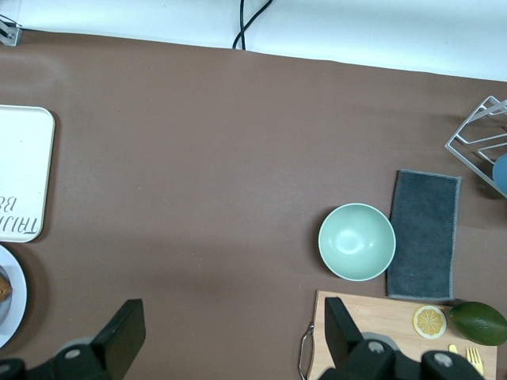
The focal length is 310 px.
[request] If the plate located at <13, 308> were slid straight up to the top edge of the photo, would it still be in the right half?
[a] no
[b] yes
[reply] a
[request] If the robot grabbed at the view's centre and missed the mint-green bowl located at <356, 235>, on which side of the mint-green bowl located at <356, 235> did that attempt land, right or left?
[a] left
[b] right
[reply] a
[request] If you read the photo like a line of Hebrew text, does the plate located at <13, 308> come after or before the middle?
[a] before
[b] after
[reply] b
